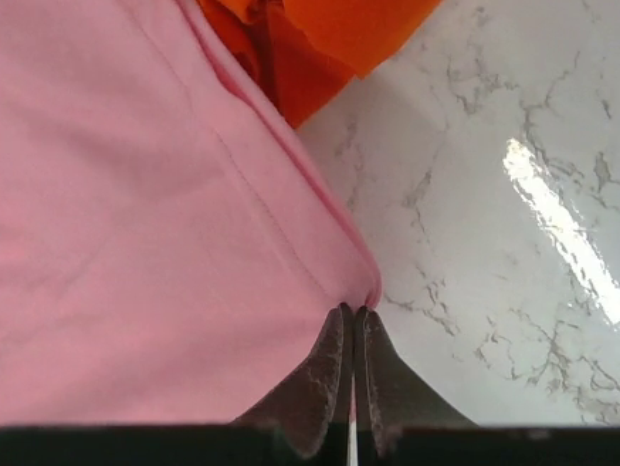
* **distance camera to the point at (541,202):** 0.196 meters
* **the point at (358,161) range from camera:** 0.211 meters
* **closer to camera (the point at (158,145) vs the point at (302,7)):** the point at (302,7)
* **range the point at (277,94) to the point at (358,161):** 0.040 meters
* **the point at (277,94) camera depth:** 0.193 meters
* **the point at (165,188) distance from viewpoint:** 0.189 meters
